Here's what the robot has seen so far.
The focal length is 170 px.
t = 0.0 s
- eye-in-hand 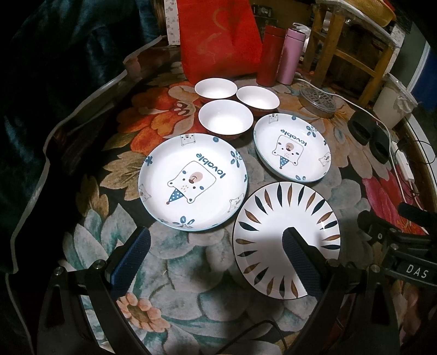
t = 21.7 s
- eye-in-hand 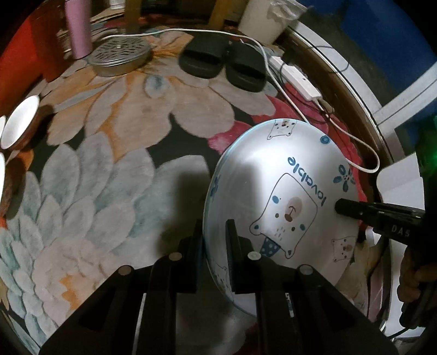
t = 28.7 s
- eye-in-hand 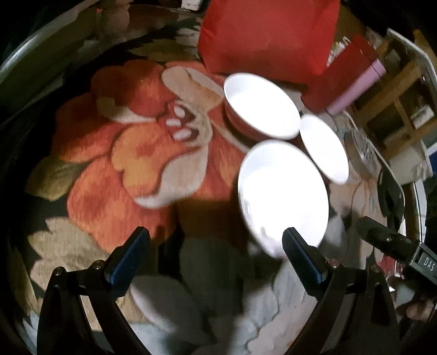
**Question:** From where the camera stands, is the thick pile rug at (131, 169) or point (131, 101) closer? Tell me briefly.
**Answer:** Closer: the thick pile rug at (131, 169)

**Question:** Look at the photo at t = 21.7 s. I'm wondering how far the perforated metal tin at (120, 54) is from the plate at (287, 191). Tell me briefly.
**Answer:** Looks like 36.5 centimetres.

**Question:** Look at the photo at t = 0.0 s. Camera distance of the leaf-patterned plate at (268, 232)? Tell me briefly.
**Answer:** About 26.4 centimetres.

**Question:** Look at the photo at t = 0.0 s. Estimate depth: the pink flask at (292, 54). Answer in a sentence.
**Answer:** The pink flask at (292, 54) sits about 39.4 centimetres away.

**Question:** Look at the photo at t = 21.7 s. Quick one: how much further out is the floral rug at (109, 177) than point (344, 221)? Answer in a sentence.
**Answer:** Depth difference is 3.1 centimetres.

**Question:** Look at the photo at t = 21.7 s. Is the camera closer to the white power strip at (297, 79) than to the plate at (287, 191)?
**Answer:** No

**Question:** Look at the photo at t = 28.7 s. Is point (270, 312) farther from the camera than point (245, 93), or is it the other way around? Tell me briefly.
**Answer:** point (245, 93)

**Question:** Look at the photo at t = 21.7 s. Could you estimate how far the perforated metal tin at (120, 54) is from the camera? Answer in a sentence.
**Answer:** It's about 21.2 centimetres away.

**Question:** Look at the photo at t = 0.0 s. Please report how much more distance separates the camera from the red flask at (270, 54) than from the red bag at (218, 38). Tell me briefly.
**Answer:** Around 5.2 centimetres deeper.

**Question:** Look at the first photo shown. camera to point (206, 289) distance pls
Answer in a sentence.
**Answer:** It's about 21.9 centimetres away.

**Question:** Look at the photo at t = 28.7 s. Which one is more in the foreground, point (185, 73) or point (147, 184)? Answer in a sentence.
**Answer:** Pretty sure it's point (147, 184).

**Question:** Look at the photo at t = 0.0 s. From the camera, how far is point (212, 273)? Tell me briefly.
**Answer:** Somewhere near 23.3 centimetres.

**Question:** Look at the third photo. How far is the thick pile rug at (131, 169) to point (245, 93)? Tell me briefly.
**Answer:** Close to 17.3 centimetres.

